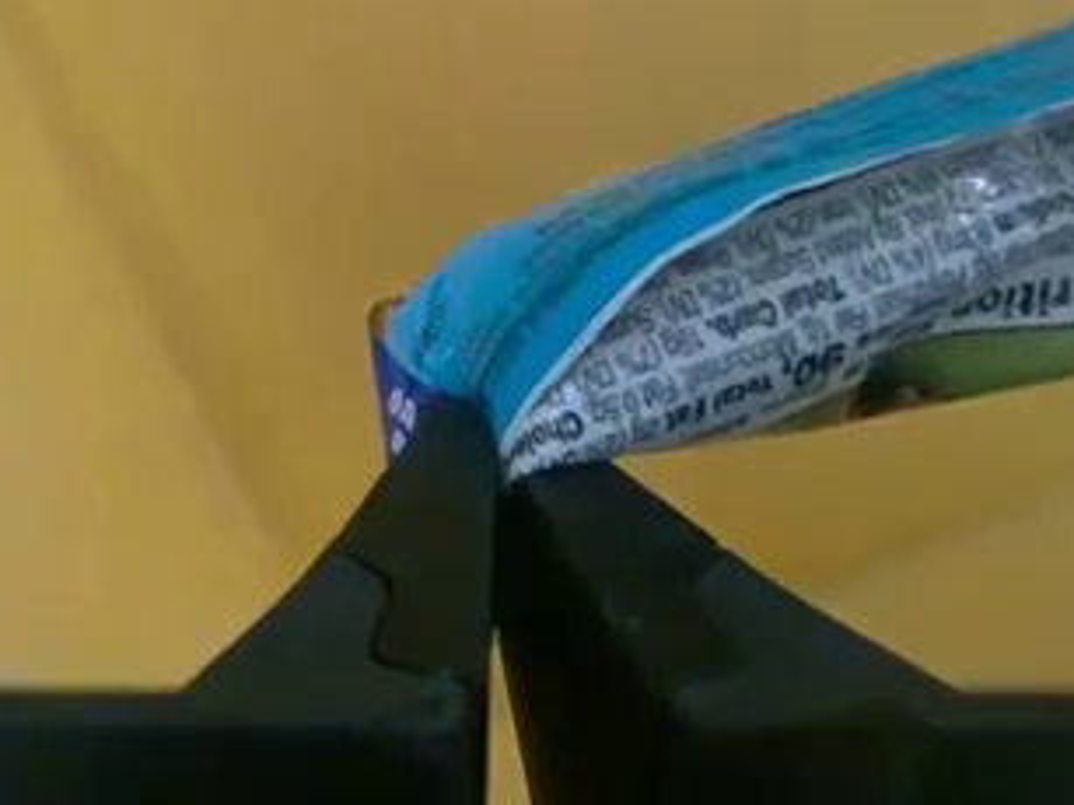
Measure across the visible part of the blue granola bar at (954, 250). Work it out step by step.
True size ≈ 2.8 cm
Endpoints: (904, 77), (994, 390)
Size in pixels = √((994 − 904)² + (390 − 77)²) = 326 px
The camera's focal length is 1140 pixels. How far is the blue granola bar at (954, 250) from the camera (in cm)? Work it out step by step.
Distance = focal length × true size / size in pixels = 1140 × 2.8 / 326 = 9.8 cm
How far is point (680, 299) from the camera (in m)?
0.093
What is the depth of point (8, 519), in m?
0.163
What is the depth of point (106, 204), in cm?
15.5
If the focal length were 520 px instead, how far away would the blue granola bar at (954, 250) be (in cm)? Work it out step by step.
Distance = focal length × true size / size in pixels = 520 × 2.8 / 326 = 4.5 cm
